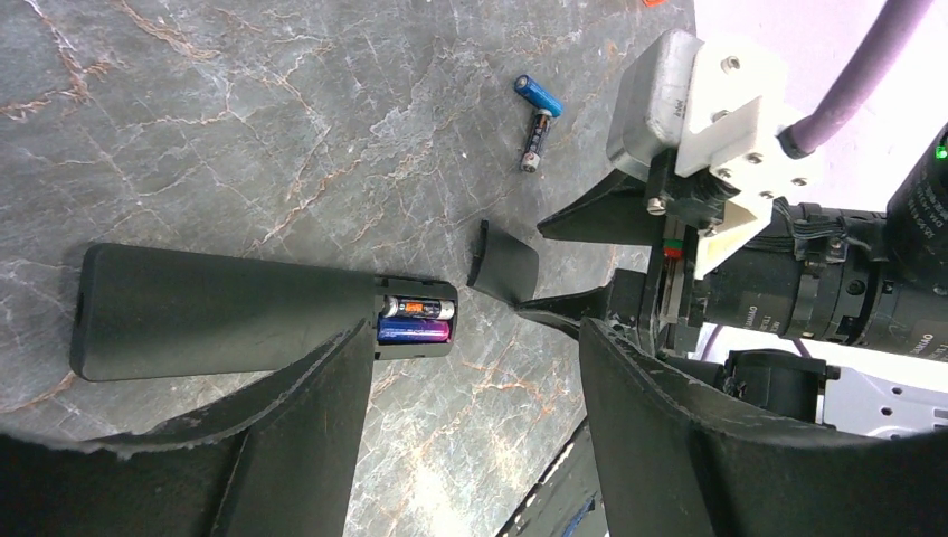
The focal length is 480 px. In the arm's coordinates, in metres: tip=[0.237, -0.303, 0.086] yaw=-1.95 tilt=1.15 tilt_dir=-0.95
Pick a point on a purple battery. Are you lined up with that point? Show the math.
Purple battery: pixel (399, 329)
Spot straight below the gripper: (331, 315)
Error right in the image ≈ 0.028 m
Error up in the image ≈ -0.007 m
Image right, in the arm's axes = (cos(yaw), sin(yaw)) = (cos(-1.95), sin(-1.95)) = (-0.370, -0.929)
Image up, in the arm's axes = (-sin(yaw), cos(yaw)) = (0.929, -0.370)
Move = error right × image right + error up × image up = 0.028 × (-0.370, -0.929) + (-0.007) × (0.929, -0.370) = (-0.017, -0.023) m
Target = tip + move = (0.237, -0.303) + (-0.017, -0.023) = (0.220, -0.326) m
Length of the move = √((-0.017)² + (-0.023)²) = 0.029 m
Lined up (within 0.02 m)? 0.029 ≥ 0.02, so no
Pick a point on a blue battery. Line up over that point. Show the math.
Blue battery: pixel (528, 88)
Spot straight below the gripper: (331, 315)
Error right in the image ≈ 0.128 m
Error up in the image ≈ 0.125 m
Image right, in the arm's axes = (cos(yaw), sin(yaw)) = (cos(-1.95), sin(-1.95)) = (-0.370, -0.929)
Image up, in the arm's axes = (-sin(yaw), cos(yaw)) = (0.929, -0.370)
Move = error right × image right + error up × image up = 0.128 × (-0.370, -0.929) + 0.125 × (0.929, -0.370) = (0.069, -0.165) m
Target = tip + move = (0.237, -0.303) + (0.069, -0.165) = (0.306, -0.468) m
Length of the move = √(0.069² + (-0.165)²) = 0.179 m
Lined up before the move (within 0.02 m)? 0.179 ≥ 0.02, so no
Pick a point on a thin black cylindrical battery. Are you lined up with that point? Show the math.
Thin black cylindrical battery: pixel (544, 116)
Spot straight below the gripper: (331, 315)
Error right in the image ≈ 0.146 m
Error up in the image ≈ 0.113 m
Image right, in the arm's axes = (cos(yaw), sin(yaw)) = (cos(-1.95), sin(-1.95)) = (-0.370, -0.929)
Image up, in the arm's axes = (-sin(yaw), cos(yaw)) = (0.929, -0.370)
Move = error right × image right + error up × image up = 0.146 × (-0.370, -0.929) + 0.113 × (0.929, -0.370) = (0.051, -0.177) m
Target = tip + move = (0.237, -0.303) + (0.051, -0.177) = (0.288, -0.480) m
Length of the move = √(0.051² + (-0.177)²) = 0.184 m
Lined up (within 0.02 m)? 0.184 ≥ 0.02, so no
